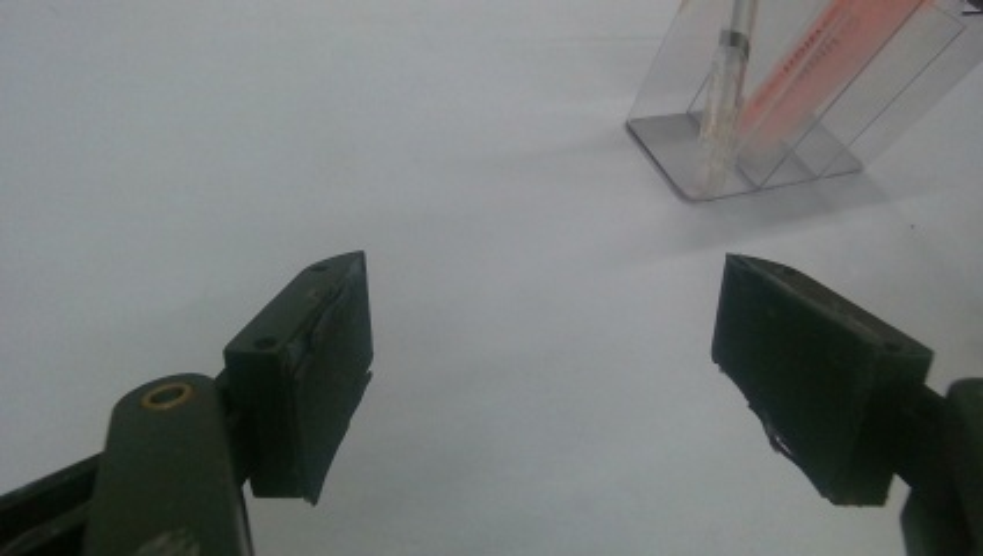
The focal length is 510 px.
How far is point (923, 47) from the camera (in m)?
0.187
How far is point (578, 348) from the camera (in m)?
0.168
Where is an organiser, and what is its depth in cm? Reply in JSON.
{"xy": [854, 61], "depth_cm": 17.8}
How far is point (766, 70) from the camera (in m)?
0.193
